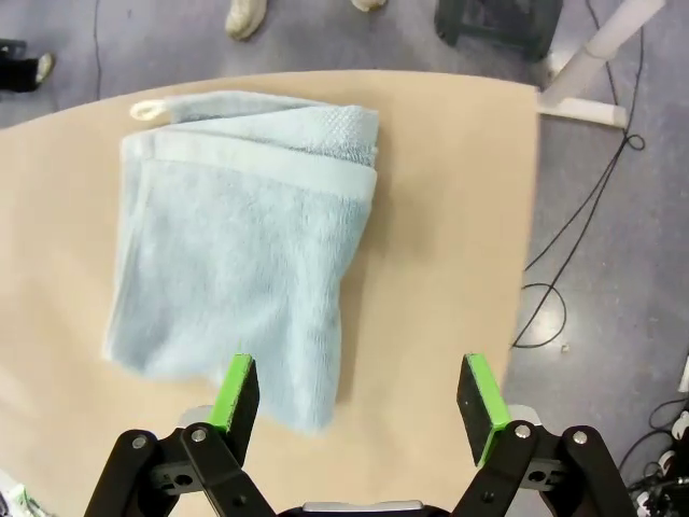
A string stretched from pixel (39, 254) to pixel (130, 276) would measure one hundred seventy-three millimetres.
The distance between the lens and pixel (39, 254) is three hundred six millimetres.
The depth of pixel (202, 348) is two hundred thirty-five millimetres.
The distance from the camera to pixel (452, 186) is two hundred nine millimetres.
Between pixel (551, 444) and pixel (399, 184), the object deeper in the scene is pixel (399, 184).
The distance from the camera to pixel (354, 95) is two hundred fourteen millimetres.
